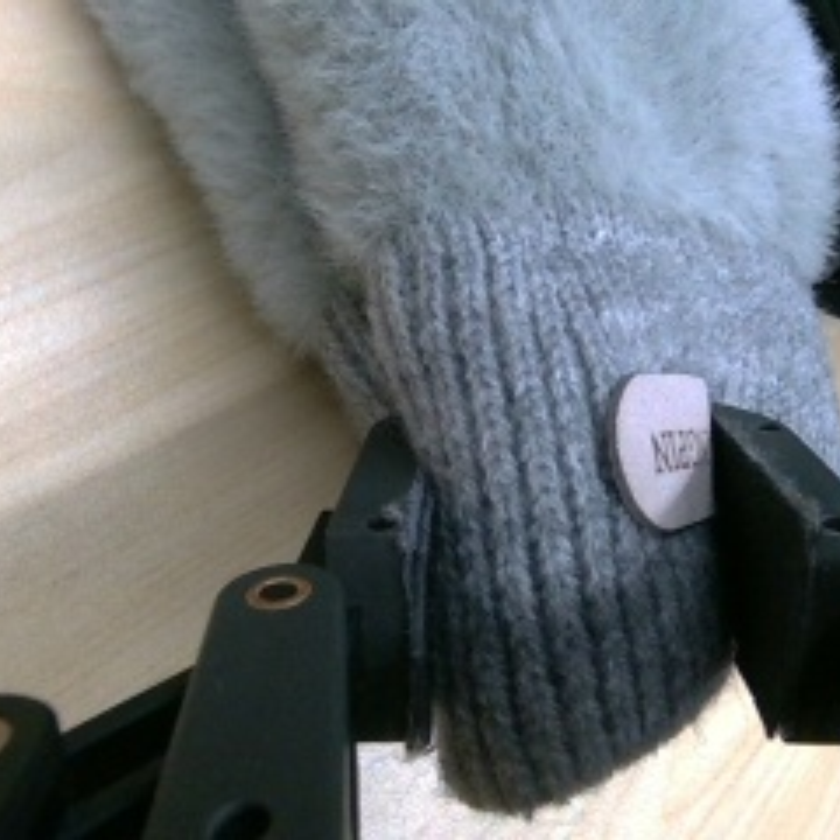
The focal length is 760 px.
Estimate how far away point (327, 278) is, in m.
0.115
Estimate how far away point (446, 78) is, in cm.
9.8
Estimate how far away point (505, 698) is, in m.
0.080
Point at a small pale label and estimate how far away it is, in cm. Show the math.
Location: (666, 453)
Endpoints: (661, 376), (661, 530)
Span in pixels = 530 − 376 = 154 px
Physical span ≈ 1.9 cm
Depth = focal length × physical span ÷ span in pixels = 760 × 1.9 ÷ 154 = 9.4 cm
